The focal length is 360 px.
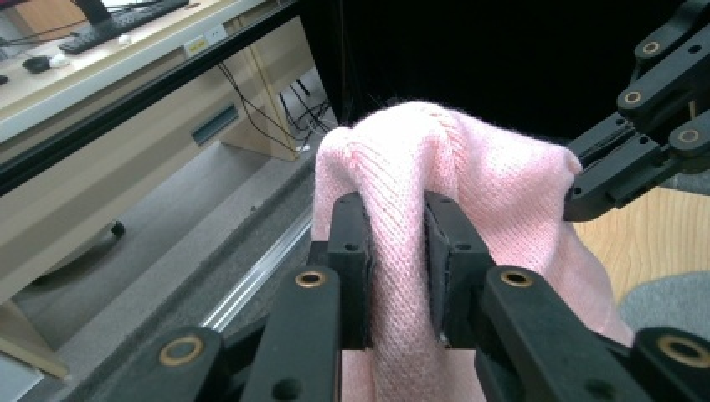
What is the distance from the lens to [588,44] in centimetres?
103.2

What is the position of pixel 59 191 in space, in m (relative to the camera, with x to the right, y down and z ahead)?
(-0.837, -0.026, 1.017)

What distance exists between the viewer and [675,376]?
0.161ft

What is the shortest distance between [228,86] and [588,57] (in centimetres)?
120.0

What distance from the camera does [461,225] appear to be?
84mm

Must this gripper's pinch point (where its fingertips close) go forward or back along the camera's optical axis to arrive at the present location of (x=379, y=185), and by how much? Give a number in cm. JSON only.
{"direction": "back", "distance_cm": 2.0}

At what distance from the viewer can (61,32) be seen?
126.5cm

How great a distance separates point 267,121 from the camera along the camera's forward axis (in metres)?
1.597

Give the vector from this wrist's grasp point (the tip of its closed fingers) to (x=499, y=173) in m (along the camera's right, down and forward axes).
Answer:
(0.036, -0.016, 0.002)

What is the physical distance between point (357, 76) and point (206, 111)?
1.870 ft

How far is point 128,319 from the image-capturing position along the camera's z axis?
49.16 inches

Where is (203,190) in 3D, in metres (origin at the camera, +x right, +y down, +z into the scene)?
(-0.712, -0.052, 1.695)

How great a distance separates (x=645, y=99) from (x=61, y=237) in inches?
52.58

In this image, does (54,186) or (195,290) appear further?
(195,290)

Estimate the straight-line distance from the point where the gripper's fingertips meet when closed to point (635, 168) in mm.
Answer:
98

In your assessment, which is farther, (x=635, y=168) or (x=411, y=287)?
(x=635, y=168)

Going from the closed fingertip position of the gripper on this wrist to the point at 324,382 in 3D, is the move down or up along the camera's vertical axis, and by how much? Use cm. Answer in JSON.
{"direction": "down", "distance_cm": 1.7}

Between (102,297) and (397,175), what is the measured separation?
5.296 feet

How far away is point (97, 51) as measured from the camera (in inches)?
42.18

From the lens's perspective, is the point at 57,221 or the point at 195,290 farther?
the point at 195,290

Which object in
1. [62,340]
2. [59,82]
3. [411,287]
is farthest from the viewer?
[62,340]

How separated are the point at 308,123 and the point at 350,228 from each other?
6.278 ft

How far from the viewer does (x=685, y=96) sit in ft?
0.476

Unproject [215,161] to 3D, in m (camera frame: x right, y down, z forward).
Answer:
(-0.720, -0.203, 1.859)

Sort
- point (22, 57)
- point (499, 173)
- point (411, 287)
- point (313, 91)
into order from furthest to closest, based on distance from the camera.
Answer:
point (313, 91)
point (22, 57)
point (499, 173)
point (411, 287)

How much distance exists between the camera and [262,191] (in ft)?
5.245

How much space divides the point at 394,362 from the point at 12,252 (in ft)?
4.219
